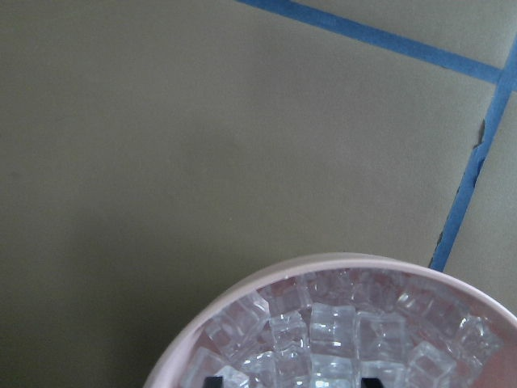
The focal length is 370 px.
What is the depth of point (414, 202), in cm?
25.1
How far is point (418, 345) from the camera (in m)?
0.200
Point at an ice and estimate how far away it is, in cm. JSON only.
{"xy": [333, 322], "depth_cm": 20.1}
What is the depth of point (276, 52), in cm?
24.1
